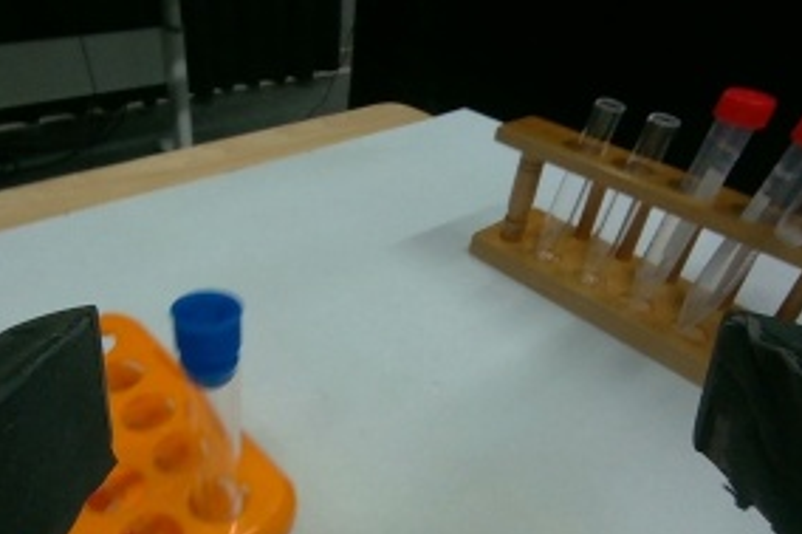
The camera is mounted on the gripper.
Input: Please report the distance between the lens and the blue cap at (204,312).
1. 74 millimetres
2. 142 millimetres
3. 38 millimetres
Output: 2
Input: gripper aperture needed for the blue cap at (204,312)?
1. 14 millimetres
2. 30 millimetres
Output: 1
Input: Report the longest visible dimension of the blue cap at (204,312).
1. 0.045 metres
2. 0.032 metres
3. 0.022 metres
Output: 3
